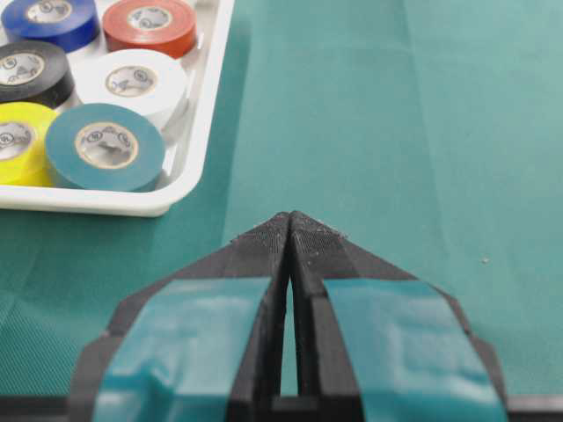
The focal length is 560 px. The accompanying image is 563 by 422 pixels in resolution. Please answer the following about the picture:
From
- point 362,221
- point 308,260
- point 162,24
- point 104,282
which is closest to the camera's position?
point 308,260

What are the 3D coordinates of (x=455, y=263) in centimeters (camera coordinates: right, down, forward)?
(10.7, 3.2, 32.8)

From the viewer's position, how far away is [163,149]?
1.137 feet

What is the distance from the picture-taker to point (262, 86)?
0.425 meters

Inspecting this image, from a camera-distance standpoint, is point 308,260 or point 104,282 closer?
point 308,260

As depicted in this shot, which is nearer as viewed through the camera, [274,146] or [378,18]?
[274,146]

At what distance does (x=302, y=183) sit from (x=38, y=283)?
169 mm

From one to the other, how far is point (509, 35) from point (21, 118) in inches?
15.80

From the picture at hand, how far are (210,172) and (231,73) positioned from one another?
4.19 inches

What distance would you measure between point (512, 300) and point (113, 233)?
9.16 inches

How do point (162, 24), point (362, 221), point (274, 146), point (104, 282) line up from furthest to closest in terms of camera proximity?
1. point (162, 24)
2. point (274, 146)
3. point (362, 221)
4. point (104, 282)

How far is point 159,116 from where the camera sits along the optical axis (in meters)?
0.371

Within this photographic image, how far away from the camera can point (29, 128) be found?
356 mm

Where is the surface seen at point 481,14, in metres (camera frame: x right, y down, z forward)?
(0.190, -0.177, 0.507)

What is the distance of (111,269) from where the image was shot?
0.315 metres

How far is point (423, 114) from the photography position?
413 millimetres

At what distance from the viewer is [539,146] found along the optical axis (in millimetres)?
397

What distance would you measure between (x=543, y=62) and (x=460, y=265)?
0.774 feet

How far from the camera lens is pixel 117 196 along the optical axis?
0.997 ft

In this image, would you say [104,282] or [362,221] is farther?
[362,221]

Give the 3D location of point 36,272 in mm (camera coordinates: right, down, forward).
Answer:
(-131, 36, 312)

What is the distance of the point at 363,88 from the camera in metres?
0.430

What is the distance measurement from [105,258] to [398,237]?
173 mm
